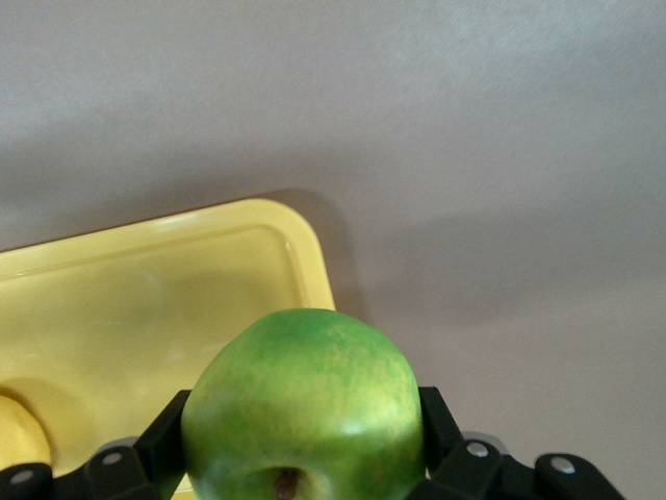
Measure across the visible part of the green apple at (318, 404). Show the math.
Real size ≈ 7.4 cm
Endpoints: (186, 404), (419, 404)
Apparent size = 419 − 186 = 233 px
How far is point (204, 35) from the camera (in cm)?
22.7
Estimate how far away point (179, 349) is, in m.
0.294
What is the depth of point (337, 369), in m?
0.119
